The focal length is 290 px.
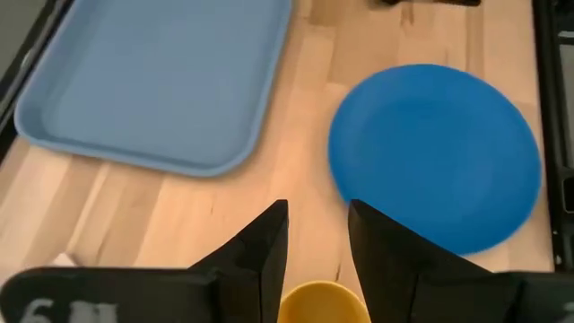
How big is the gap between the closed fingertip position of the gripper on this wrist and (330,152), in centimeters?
26.3

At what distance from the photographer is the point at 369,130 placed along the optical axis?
1.284ft

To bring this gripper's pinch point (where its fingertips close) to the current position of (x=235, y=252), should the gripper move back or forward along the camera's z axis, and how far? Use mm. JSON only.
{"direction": "back", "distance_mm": 44}

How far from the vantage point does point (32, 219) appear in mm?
380

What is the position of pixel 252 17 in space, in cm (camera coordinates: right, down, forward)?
(-6.1, -24.0, 47.1)

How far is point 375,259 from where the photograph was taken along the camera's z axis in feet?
0.259

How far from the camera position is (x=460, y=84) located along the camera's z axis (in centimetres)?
39.5

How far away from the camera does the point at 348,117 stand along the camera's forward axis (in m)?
0.388

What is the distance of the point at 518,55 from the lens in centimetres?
42.4

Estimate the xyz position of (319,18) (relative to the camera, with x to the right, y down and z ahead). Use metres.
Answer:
(0.049, -0.236, 0.465)

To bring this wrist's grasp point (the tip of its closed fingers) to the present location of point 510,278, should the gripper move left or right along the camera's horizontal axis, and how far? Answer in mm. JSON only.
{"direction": "right", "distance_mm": 19}

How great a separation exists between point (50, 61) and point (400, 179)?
0.543 meters

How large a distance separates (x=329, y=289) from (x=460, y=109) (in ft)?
1.011

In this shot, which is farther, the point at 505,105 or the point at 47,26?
the point at 47,26

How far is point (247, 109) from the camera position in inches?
16.35

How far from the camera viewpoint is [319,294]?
0.249m

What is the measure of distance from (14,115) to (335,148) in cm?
45.4

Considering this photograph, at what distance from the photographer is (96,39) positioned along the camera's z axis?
0.474m

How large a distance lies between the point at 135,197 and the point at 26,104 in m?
0.223

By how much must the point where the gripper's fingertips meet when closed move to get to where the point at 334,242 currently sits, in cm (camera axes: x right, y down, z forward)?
(4.3, 7.5, 24.0)

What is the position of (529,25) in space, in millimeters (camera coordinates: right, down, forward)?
(369, -214, 441)

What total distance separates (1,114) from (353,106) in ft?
1.670

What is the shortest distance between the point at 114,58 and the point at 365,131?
15.99 inches

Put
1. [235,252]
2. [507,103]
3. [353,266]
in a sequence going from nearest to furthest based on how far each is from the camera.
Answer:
[235,252]
[353,266]
[507,103]

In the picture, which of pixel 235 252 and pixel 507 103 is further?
pixel 507 103

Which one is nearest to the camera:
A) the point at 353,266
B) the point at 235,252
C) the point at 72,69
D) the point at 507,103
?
the point at 235,252
